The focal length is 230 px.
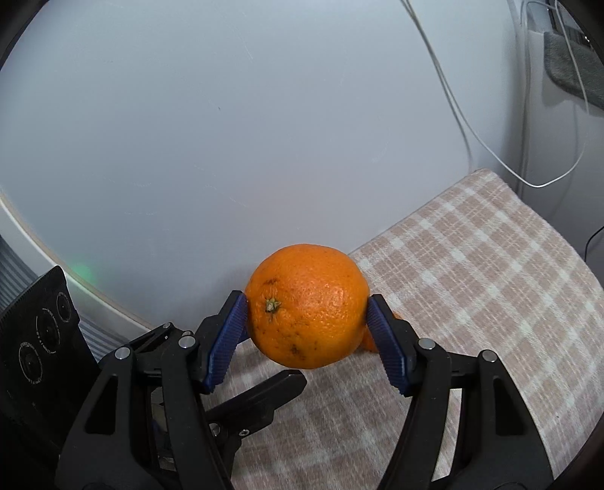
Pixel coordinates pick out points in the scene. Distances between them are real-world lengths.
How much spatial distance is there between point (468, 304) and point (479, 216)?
0.098 m

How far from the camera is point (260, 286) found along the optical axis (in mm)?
109

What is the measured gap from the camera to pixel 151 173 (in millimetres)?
131

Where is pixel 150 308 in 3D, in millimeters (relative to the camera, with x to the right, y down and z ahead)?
(-165, 75, 201)

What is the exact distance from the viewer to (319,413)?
5.47 inches

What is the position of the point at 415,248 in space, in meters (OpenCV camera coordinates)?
(0.104, 0.010, 0.202)

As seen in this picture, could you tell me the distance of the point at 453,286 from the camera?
0.162m

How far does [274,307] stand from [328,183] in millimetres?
116

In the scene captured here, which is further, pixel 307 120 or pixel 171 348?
pixel 307 120

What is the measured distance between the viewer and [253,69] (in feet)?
0.372

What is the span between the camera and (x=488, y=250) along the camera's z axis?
163 millimetres

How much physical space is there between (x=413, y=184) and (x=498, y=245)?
10.7 centimetres

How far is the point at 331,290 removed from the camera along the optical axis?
0.330ft

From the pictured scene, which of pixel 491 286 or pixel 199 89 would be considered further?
pixel 491 286

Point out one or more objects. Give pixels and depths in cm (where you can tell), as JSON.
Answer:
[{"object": "smaller orange fruit", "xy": [368, 339]}, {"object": "white wall", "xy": [189, 132], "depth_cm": 12.5}, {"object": "large orange", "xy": [307, 305], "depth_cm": 9.7}, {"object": "checked cloth", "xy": [472, 287], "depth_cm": 15.3}]

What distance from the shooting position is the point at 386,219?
227mm

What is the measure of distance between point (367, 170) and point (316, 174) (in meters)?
0.047

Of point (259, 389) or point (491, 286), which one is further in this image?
point (491, 286)
